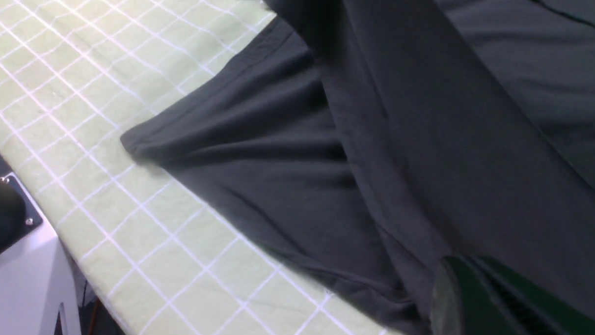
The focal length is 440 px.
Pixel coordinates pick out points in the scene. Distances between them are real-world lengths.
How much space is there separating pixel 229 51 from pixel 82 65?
17.8 cm

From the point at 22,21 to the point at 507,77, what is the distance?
0.61 metres

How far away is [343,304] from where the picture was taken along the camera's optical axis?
34.5 centimetres

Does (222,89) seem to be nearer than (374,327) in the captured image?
No

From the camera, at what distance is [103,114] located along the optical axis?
19.27 inches

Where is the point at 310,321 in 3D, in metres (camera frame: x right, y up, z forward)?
(0.010, -0.118, 0.341)

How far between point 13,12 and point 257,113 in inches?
16.35

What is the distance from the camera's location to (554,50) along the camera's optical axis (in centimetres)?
46.2

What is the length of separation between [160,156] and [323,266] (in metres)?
0.20

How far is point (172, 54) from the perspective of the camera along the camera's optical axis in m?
0.53

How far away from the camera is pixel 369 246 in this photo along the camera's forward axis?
1.206 feet

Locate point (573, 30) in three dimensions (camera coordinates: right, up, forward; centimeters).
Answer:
(29.4, 14.6, 47.4)

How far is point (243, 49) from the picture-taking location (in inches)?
20.40

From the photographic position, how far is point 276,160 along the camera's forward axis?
1.394 ft

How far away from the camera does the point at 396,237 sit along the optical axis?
365 millimetres

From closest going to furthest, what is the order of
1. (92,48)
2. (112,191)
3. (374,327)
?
(374,327) < (112,191) < (92,48)

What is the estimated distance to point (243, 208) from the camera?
15.82 inches

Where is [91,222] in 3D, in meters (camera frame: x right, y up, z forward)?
(-0.190, -0.051, 0.415)

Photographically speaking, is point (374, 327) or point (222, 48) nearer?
point (374, 327)

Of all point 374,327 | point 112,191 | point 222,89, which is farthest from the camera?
point 222,89

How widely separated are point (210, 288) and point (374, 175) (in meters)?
0.17

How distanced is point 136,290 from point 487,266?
334mm

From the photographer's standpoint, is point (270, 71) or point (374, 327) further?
point (270, 71)
